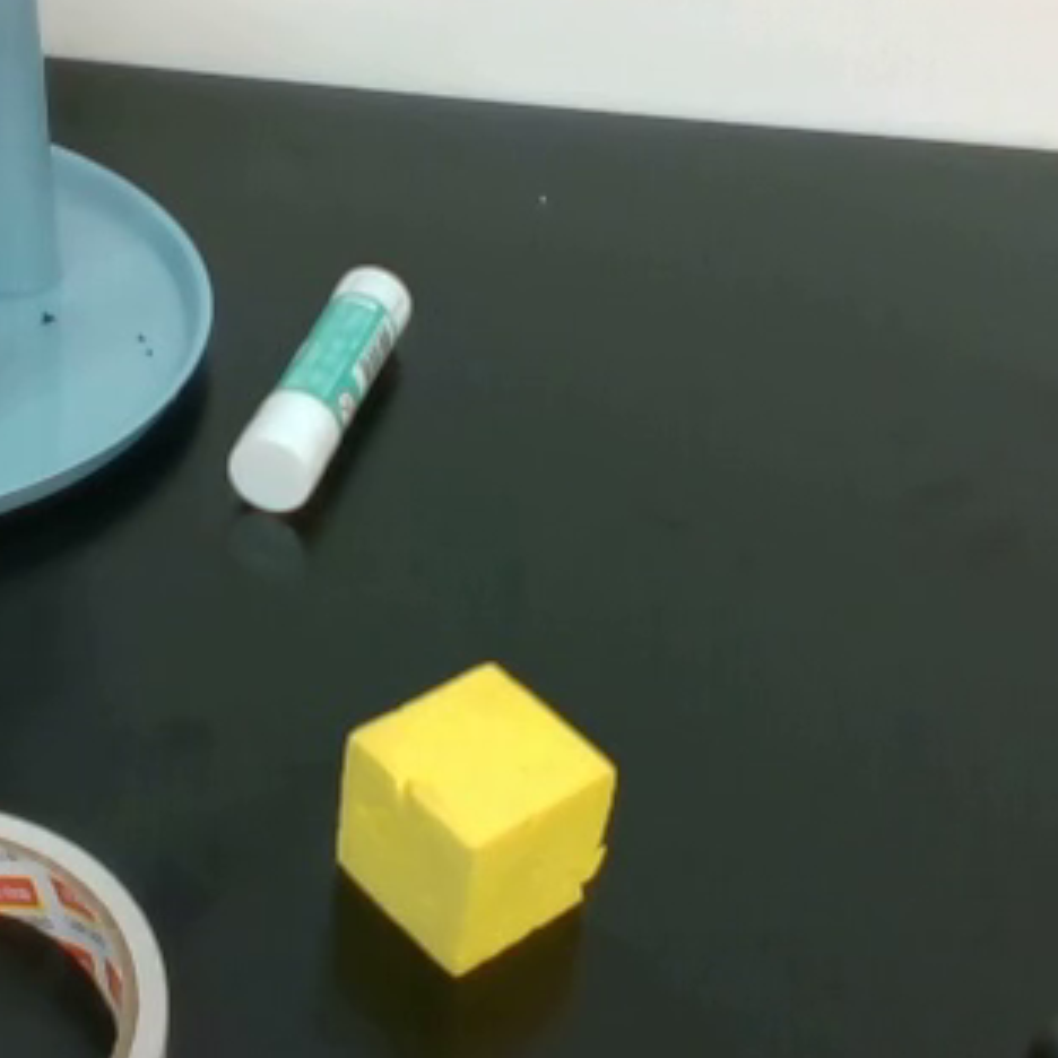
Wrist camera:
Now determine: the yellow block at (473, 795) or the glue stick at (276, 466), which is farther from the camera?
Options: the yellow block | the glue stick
the glue stick
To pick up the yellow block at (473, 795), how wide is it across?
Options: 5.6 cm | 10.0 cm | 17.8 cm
5.6 cm
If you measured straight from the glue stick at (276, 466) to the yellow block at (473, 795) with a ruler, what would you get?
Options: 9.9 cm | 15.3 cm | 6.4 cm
15.3 cm
